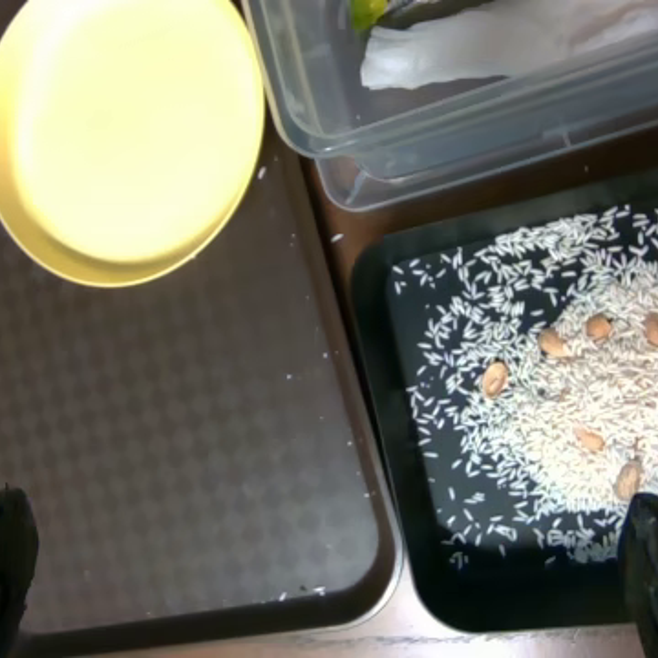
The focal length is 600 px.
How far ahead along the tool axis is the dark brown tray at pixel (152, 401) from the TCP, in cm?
~22.9 cm
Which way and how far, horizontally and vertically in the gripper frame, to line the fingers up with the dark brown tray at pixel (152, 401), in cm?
left 10.1 cm, down 11.5 cm
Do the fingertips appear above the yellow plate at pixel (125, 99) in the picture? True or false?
false
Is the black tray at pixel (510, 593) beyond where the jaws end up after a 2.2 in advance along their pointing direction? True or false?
true
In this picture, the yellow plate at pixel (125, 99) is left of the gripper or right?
left
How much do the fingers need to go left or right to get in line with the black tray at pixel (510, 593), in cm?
right 9.4 cm
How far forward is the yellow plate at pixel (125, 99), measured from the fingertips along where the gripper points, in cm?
~29.9 cm
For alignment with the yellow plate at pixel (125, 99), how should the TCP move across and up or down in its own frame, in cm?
left 11.7 cm, up 4.8 cm
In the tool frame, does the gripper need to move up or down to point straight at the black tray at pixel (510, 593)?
down
